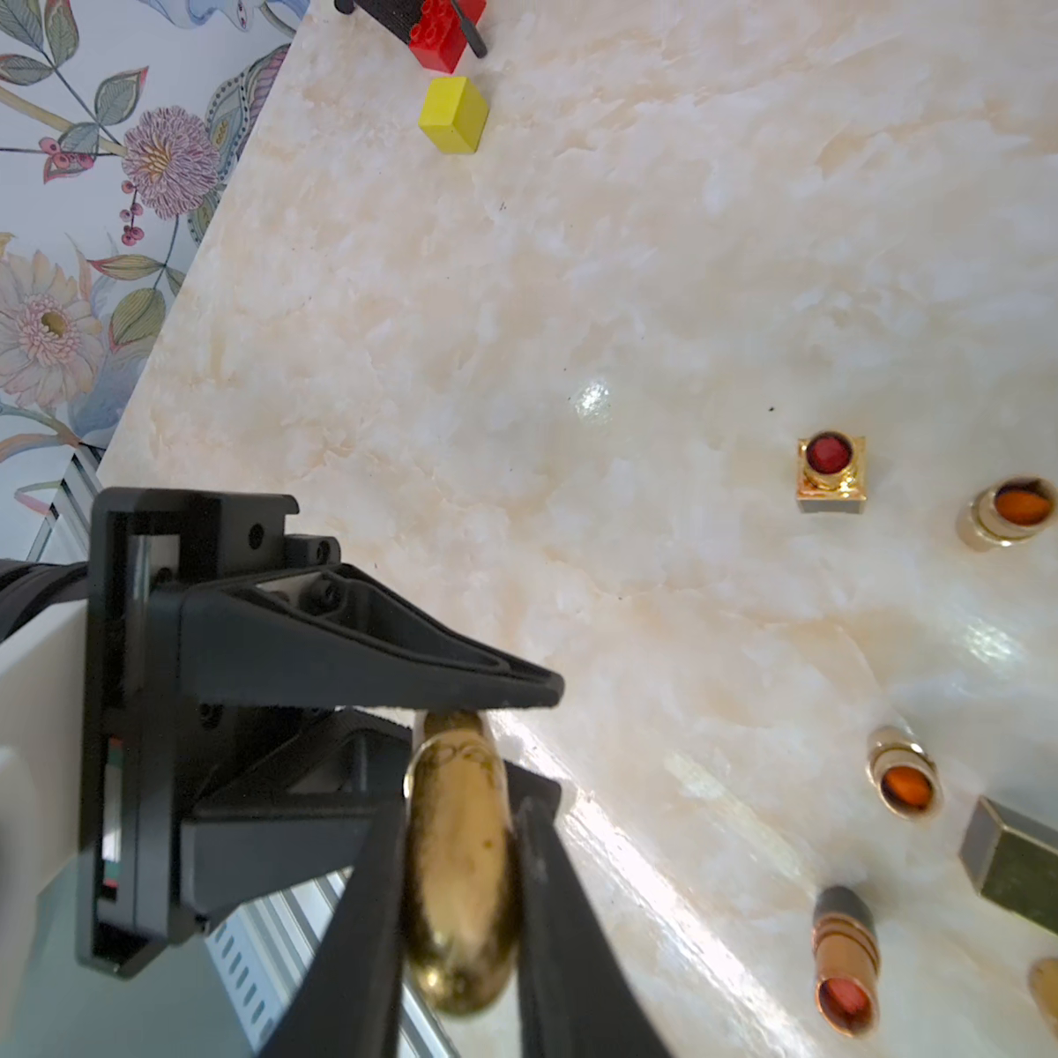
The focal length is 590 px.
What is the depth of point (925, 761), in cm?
18.8
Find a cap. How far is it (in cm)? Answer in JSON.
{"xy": [458, 870], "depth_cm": 7.7}
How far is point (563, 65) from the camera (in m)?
0.358
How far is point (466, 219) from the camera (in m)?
0.383
